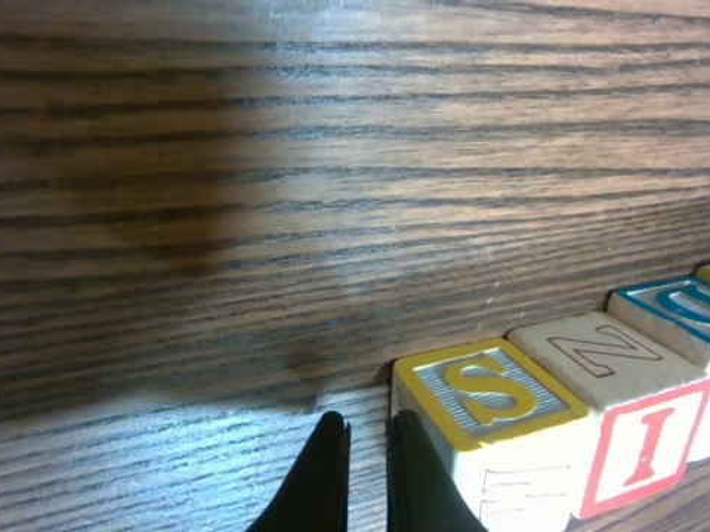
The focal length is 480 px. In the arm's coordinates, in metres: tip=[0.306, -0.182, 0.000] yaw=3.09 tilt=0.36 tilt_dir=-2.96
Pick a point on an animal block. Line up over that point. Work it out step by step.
Animal block: pixel (644, 390)
Going straight down, the gripper lands at: (341, 404)
Error right in the picture ≈ 0.050 m
Error up in the picture ≈ 0.012 m
Picture right, in the arm's axes = (cos(yaw), sin(yaw)) = (cos(3.09), sin(3.09)) = (-0.999, 0.052)
Picture up, in the arm's axes = (-sin(yaw), cos(yaw)) = (-0.052, -0.999)
Move = error right * picture right + error up * picture up = 0.050 * (-0.999, 0.052) + 0.012 * (-0.052, -0.999) = (-0.051, -0.009) m
Target = tip + move = (0.306, -0.182) + (-0.051, -0.009) = (0.255, -0.191) m
Length of the move = sqrt((-0.051)^2 + (-0.009)^2) = 0.052 m
Lined up before the move (within 0.02 m)? 0.052 >= 0.02, so no
